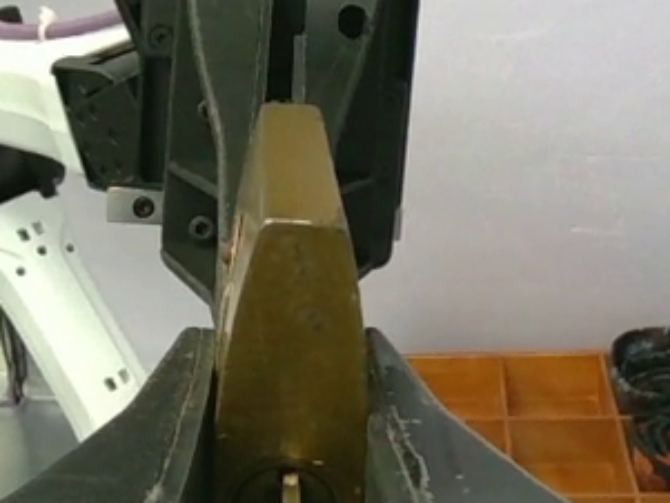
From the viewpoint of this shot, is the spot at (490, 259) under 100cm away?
Yes
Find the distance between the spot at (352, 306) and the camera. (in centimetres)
10.6cm
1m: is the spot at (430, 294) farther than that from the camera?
No
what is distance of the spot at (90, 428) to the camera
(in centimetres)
56.4cm
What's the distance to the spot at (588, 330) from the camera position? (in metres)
0.850m
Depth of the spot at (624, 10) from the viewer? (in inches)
27.8in
